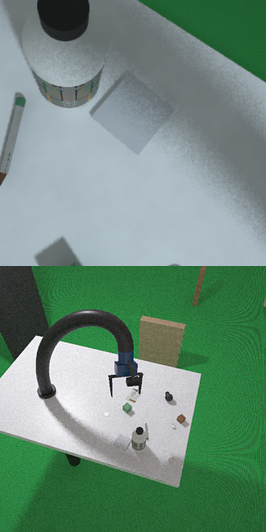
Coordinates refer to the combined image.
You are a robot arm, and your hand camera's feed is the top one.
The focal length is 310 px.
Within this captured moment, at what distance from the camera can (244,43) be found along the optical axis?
1.350 meters

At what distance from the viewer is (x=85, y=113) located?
308mm

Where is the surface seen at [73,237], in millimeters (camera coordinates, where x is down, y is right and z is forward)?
(101, -58, 288)

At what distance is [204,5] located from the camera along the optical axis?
1343mm

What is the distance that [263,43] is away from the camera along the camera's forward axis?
53.81 inches

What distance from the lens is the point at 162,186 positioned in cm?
31.1

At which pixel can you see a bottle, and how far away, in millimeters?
[65,46], 193 millimeters

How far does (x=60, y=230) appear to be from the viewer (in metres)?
0.286

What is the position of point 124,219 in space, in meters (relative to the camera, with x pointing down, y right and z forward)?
(0.085, -0.009, 0.299)

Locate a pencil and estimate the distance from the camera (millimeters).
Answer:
(11, 138), 283 millimeters

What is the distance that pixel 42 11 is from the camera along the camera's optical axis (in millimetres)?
174

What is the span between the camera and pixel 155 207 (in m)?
0.307

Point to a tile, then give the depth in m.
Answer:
(133, 114), 0.310 m
